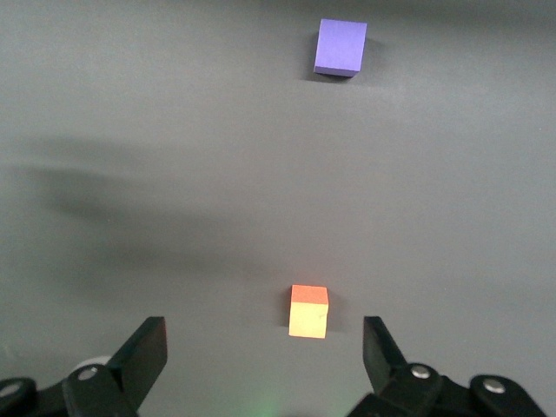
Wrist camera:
The estimated width of the purple block at (340,47) is 0.065 m.
The true width of the orange block at (307,311) is 0.062 m.
From where the picture was taken, the purple block at (340,47) is about 0.455 m away.
